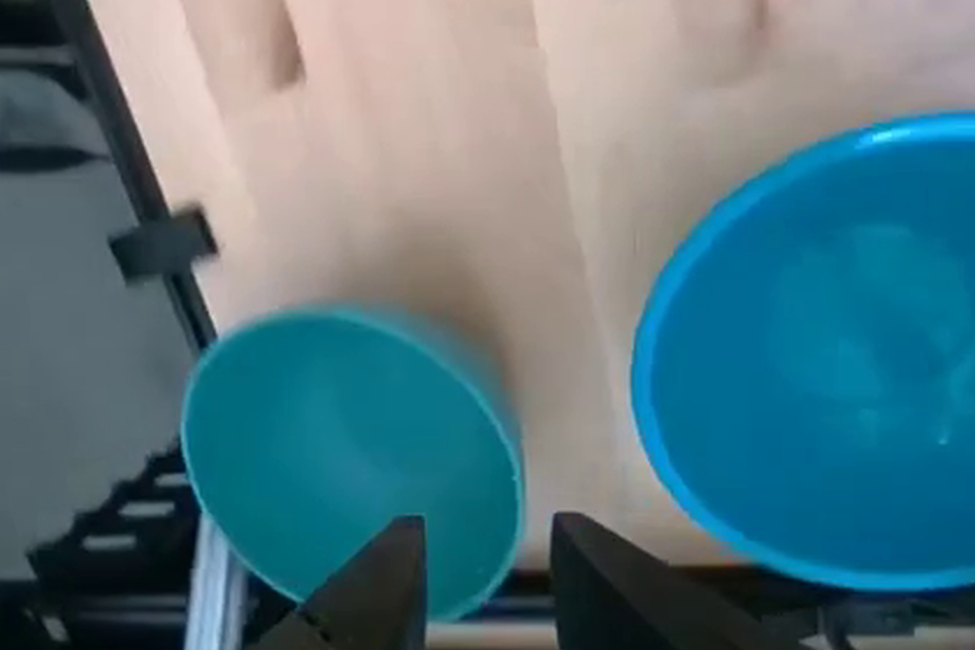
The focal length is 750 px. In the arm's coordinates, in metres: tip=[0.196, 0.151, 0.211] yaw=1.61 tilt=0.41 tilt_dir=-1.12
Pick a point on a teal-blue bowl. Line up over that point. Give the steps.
Teal-blue bowl: pixel (894, 342)
Spot straight below the gripper: (646, 200)
Offset right in the image ≈ 0.094 m
Offset up in the image ≈ -0.042 m
Image right, in the arm's axes = (cos(yaw), sin(yaw)) = (cos(1.61), sin(1.61)) = (-0.039, 0.999)
Image up, in the arm's axes = (-sin(yaw), cos(yaw)) = (-0.999, -0.039)
Move = offset right × image right + offset up × image up = 0.094 × (-0.039, 0.999) + (-0.042) × (-0.999, -0.039) = (0.038, 0.096) m
New position = tip + move = (0.196, 0.151) + (0.038, 0.096) = (0.234, 0.247) m
Length of the move = √(0.038² + 0.096²) = 0.103 m
Lined up already (within 0.02 m)? 0.103 ≥ 0.02, so no
